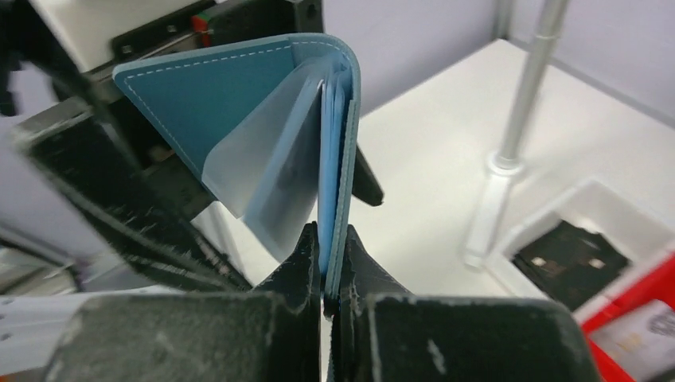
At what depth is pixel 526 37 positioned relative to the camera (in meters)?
0.731

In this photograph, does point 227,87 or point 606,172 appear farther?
point 606,172

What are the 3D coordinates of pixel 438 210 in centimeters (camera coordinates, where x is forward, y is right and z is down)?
(55.5, 16.5, 2.9)

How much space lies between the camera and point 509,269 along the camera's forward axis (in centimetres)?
43.9

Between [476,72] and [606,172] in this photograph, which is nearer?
[606,172]

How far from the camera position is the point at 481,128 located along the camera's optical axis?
624mm

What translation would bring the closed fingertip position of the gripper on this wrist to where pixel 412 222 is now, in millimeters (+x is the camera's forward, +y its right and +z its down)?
(404, 125, 32)

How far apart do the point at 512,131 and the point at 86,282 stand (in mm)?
779

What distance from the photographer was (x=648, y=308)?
1.324ft

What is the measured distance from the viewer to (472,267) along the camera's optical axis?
0.490 meters

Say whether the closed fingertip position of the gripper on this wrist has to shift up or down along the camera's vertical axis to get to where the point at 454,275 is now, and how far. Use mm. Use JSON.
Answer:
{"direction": "down", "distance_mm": 103}

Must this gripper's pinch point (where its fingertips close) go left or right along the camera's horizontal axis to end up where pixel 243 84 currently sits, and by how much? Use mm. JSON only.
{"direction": "left", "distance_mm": 32}

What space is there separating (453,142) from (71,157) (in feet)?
1.972

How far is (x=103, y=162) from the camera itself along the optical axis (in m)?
0.114

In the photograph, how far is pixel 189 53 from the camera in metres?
0.117

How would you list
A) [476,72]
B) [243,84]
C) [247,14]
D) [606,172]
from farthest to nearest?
[476,72] → [606,172] → [247,14] → [243,84]

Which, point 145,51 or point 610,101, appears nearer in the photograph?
point 145,51

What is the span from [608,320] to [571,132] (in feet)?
1.111

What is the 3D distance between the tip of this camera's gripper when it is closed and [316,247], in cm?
3.8

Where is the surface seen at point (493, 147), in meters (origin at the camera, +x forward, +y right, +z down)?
(0.595, 0.273, -0.077)

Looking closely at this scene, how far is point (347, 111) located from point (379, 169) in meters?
0.529

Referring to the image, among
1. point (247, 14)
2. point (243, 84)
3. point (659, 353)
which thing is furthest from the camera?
point (659, 353)

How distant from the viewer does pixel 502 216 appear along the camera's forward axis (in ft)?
1.709

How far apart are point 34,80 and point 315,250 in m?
0.541

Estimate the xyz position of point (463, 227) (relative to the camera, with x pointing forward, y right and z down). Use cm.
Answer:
(52.8, 19.7, 5.4)

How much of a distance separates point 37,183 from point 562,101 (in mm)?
896

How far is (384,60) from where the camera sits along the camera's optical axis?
691 mm
